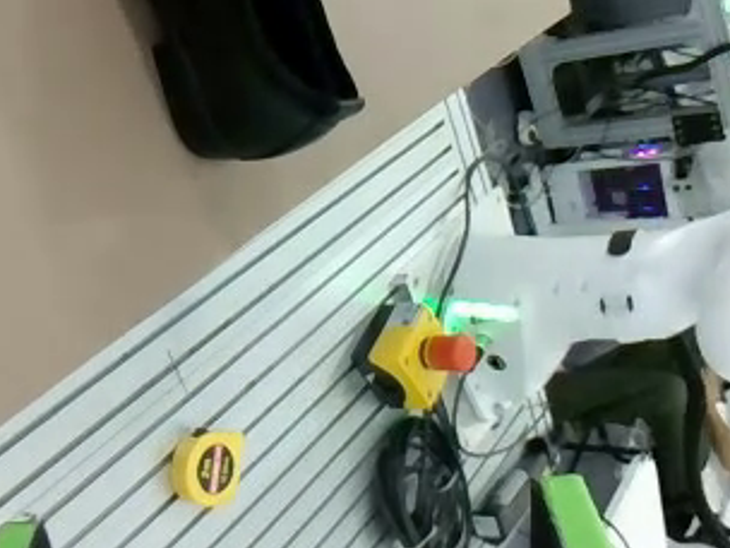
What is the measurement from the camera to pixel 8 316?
39.7 cm

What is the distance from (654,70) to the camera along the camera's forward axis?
278.7 cm

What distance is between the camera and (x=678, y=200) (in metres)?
2.925

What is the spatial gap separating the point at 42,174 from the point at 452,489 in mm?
638

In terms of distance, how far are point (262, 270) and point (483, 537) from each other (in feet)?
1.563

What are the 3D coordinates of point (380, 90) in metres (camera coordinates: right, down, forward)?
(0.013, -0.139, 0.651)

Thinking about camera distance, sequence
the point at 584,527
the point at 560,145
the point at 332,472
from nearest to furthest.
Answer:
the point at 584,527, the point at 332,472, the point at 560,145

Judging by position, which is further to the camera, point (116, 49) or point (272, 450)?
point (272, 450)

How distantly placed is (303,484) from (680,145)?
2.355m

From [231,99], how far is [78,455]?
29.5cm

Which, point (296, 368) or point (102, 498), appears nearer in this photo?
point (102, 498)

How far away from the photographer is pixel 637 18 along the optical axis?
2709mm

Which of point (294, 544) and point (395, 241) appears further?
point (395, 241)

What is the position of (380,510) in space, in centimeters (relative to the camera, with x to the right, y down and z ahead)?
(1.9, 24.4, 88.1)

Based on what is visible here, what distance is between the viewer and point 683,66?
2.731 meters

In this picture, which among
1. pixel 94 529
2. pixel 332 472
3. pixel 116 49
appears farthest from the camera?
pixel 332 472

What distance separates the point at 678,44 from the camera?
258.2 cm

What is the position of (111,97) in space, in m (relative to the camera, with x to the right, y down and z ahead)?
(-0.135, -0.095, 0.449)

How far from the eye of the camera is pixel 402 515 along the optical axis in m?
0.848

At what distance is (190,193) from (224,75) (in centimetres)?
8.4

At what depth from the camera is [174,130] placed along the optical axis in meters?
0.484

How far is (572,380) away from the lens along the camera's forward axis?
9.005 feet

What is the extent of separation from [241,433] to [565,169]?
2442 millimetres
